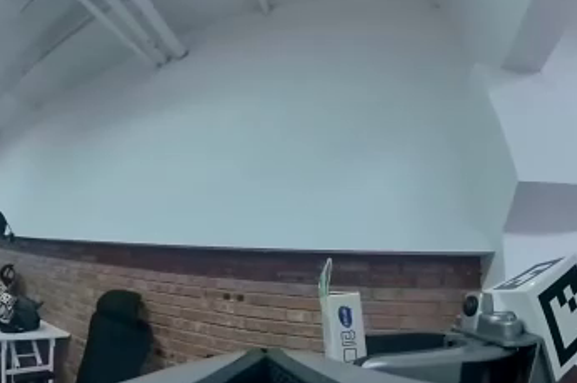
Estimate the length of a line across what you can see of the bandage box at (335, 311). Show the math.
Real size: about 2.7 cm
Opposite edges: (320, 313), (360, 309)
Apparent size = sqrt((360 - 320)^2 + (313 - 309)^2) = 40 px
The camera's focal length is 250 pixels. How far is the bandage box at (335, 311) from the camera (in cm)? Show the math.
Distance = focal length * real size / apparent size = 250 * 2.7 / 40 = 16.9 cm
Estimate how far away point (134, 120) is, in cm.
162.6
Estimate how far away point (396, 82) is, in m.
1.040
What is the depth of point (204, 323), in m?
1.221
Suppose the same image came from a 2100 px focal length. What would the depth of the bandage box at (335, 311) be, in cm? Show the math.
Distance = focal length * real size / apparent size = 2100 * 2.7 / 40 = 141.8 cm
